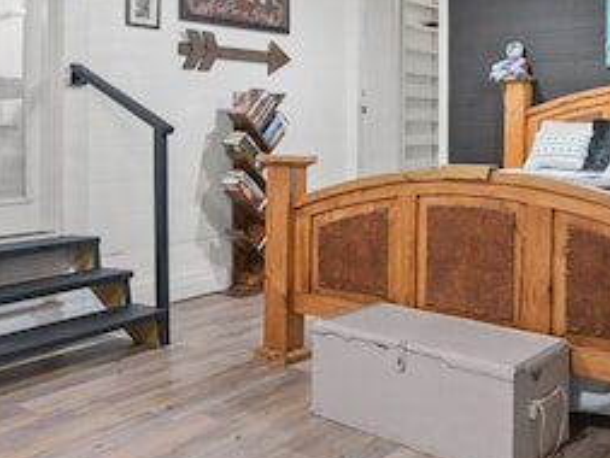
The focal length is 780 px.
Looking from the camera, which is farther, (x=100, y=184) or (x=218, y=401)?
(x=100, y=184)

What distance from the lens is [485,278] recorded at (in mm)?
2769

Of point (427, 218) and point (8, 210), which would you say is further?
point (8, 210)

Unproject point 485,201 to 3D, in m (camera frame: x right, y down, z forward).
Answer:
(0.65, -0.10, 2.75)

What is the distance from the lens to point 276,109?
15.6ft

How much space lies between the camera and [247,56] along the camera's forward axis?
477 cm

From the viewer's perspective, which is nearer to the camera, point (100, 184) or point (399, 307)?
point (399, 307)

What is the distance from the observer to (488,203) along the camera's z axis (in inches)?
108

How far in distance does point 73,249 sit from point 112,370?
67 centimetres

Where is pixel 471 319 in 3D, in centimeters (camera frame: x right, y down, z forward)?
(60, 31, 280)

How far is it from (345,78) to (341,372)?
10.6 ft

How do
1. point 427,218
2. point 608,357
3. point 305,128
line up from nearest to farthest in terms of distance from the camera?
point 608,357 < point 427,218 < point 305,128

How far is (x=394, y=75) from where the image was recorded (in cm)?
618

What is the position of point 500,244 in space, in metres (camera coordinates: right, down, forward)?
(0.69, 0.05, 2.72)

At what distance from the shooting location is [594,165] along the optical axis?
13.8 ft

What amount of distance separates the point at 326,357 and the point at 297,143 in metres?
2.64

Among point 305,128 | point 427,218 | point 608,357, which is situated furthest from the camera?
point 305,128

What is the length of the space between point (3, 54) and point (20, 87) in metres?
0.17

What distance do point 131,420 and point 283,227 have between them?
0.98 meters

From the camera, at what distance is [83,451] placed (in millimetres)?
2591

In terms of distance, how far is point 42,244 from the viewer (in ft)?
11.9

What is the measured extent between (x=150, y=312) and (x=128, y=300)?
191 mm

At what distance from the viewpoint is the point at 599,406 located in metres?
2.68
